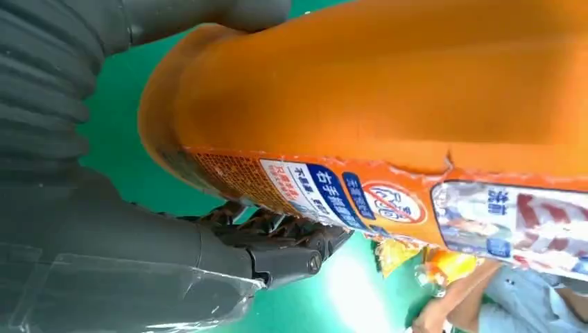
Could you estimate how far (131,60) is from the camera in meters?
0.192

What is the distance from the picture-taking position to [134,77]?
195 millimetres

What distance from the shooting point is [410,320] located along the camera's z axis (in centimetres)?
73.4

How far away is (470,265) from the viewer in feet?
1.744

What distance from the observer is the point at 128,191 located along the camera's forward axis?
222mm
